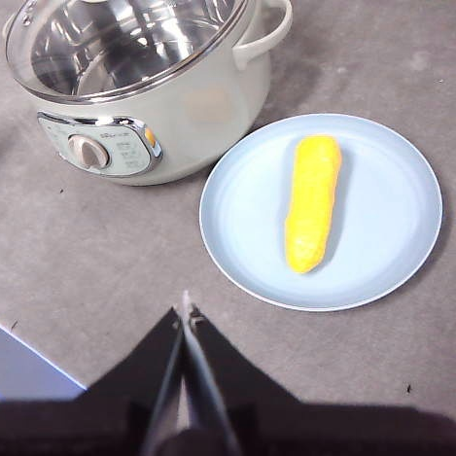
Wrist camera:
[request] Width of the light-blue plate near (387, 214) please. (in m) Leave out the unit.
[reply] 0.199
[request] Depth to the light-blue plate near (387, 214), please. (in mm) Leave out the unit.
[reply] 377
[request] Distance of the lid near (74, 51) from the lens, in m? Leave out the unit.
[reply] 0.473
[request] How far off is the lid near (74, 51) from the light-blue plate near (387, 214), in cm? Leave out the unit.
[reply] 35.6
